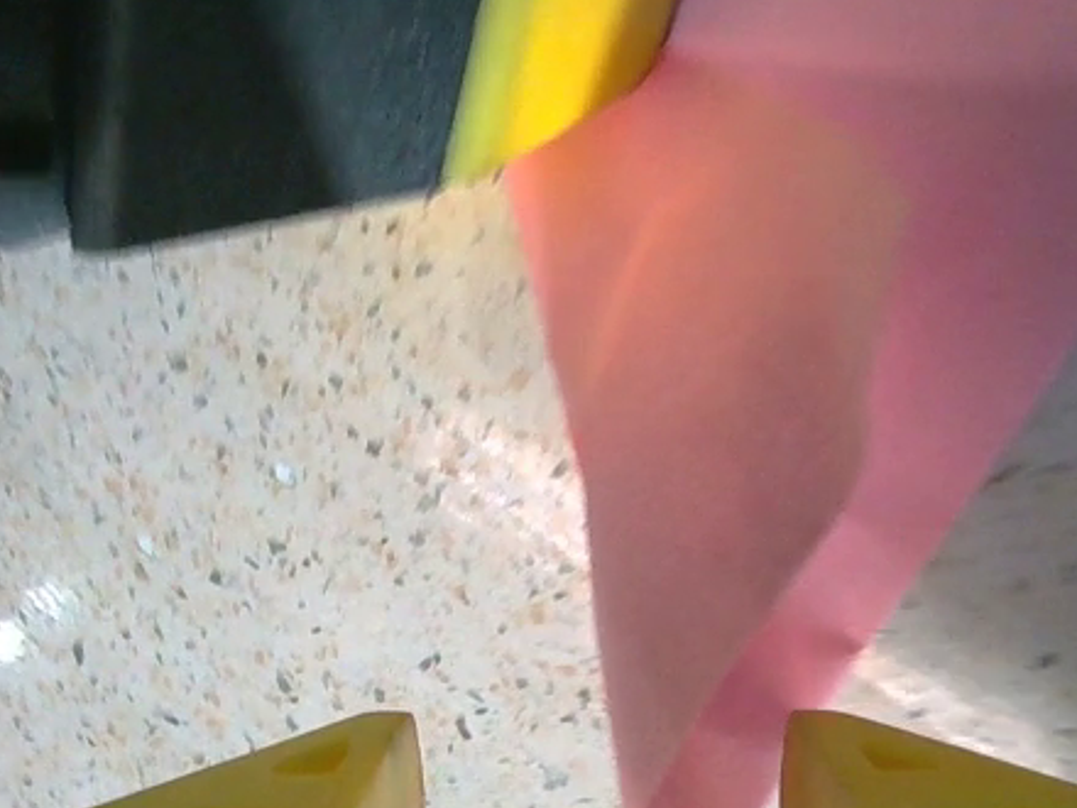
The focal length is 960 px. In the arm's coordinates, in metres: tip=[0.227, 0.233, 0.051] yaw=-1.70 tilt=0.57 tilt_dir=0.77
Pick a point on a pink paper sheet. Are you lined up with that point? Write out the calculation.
Pink paper sheet: pixel (1026, 3)
Where the gripper would land: (728, 634)
Offset right in the picture ~ 0.033 m
Offset up in the picture ~ 0.076 m
Picture right, in the arm's axes = (cos(yaw), sin(yaw)) = (cos(-1.70), sin(-1.70)) = (-0.129, -0.992)
Picture up, in the arm's axes = (-sin(yaw), cos(yaw)) = (0.992, -0.129)
Move = offset right * picture right + offset up * picture up = 0.033 * (-0.129, -0.992) + 0.076 * (0.992, -0.129) = (0.071, -0.043) m
New position = tip + move = (0.227, 0.233) + (0.071, -0.043) = (0.298, 0.190) m
Distance to move = sqrt(0.071**2 + (-0.043)**2) = 0.083 m
Lined up (within 0.02 m)? 0.083 >= 0.02, so no
